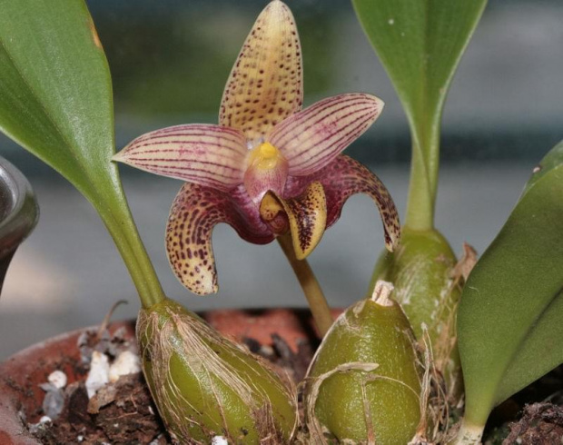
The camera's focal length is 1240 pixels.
does the camera sit more than 3.7 inches from the pink striped petal at (191, 154) Yep
does the camera sit more than 11 inches from the point at (233, 160) Nope
does the camera sit more than 23 inches from the white perlite pebble at (97, 373) Nope
does the camera sit more than 4 inches from the point at (518, 379) Yep
does the camera sit more than 5.4 inches from the point at (381, 268) Yep
does the camera sit more than 4 inches from the point at (428, 93) Yep
Let me check the distance from the pink striped petal at (191, 154) to the white perlite pebble at (97, 373). I need it in inches. 2.3 inches
